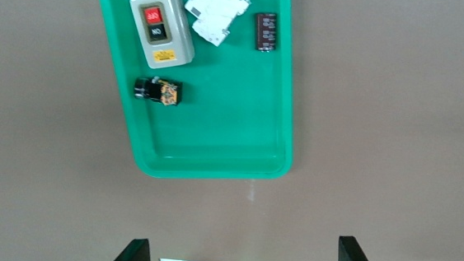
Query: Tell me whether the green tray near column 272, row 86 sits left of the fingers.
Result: Nope.
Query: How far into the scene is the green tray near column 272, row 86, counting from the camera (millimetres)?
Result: 497mm.
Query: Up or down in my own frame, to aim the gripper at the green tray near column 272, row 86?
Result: Up.
